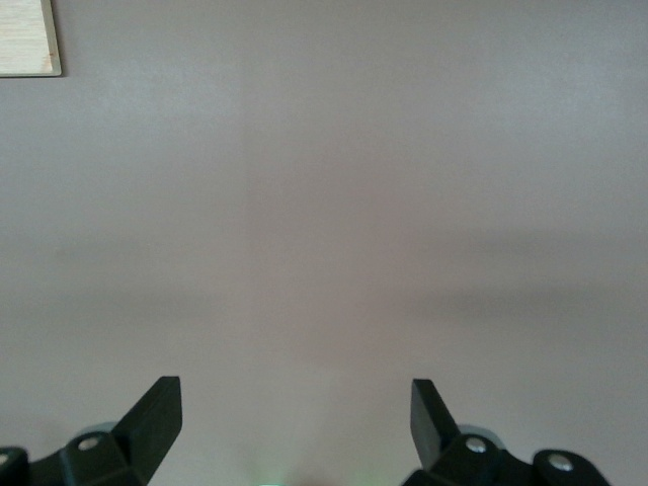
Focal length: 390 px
Q1. Tell me how far into the scene the point at <431, 156> sits, measured from the camera. In cm, please. A rough figure will do. Return JSON.
A1. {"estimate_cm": 50}

Q2. Tell me how far into the scene the point at <384, 343> sits, measured from the camera. In cm, please. A rough figure will do. Return JSON.
A2. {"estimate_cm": 57}

Q3. Tell me how far into the scene the point at <75, 86> sits, measured from the camera. In cm, please. A rough figure will do. Return JSON.
A3. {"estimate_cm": 50}

